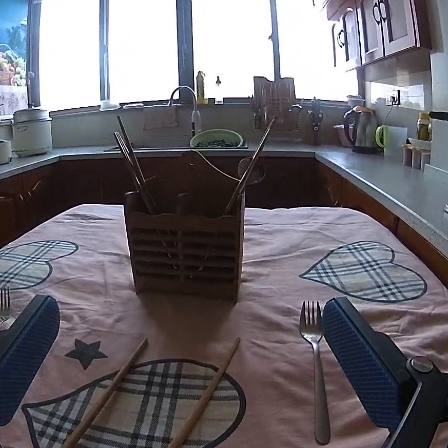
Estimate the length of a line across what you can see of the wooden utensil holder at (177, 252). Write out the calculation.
Physical span ≈ 14.6 cm
Opposite edges: (129, 246), (242, 247)
Span in the image = sqrt((242 - 129)^2 + (247 - 246)^2) = 113 px
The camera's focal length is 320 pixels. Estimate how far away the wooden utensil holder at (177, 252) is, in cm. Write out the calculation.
Distance from the camera = focal length * physical span / span in the image = 320 * 14.6 / 113 = 41.3 cm
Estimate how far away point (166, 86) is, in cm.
227.3
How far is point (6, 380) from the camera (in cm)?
6.6
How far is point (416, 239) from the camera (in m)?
0.510
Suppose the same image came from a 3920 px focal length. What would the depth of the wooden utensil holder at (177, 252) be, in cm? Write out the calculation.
Distance from the camera = focal length * physical span / span in the image = 3920 * 14.6 / 113 = 506.5 cm
